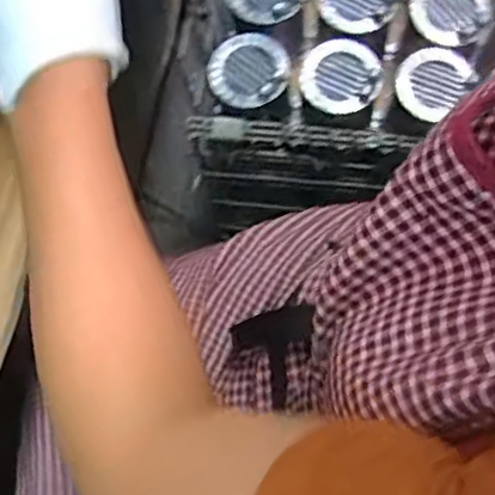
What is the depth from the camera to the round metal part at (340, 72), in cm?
79.8
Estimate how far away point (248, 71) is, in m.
0.801
